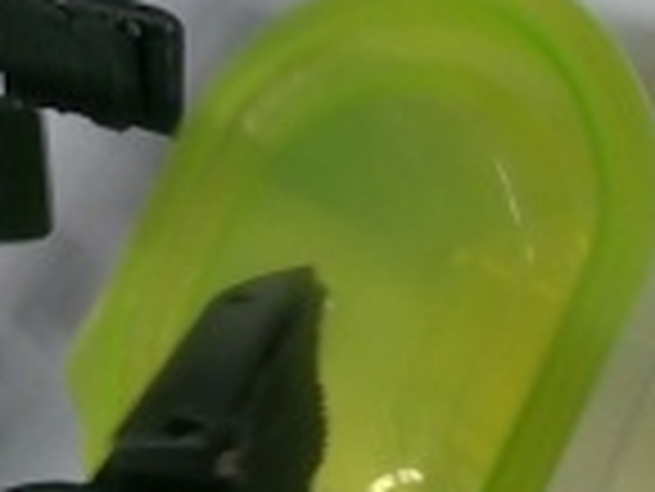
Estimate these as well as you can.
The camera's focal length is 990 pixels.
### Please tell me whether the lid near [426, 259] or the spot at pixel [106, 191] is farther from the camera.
spot at pixel [106, 191]

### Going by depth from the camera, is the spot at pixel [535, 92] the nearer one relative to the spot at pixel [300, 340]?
No

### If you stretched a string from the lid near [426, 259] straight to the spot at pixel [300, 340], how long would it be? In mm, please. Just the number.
45

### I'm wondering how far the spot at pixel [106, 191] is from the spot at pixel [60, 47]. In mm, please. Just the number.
131

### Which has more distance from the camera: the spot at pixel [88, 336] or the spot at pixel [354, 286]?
spot at pixel [88, 336]

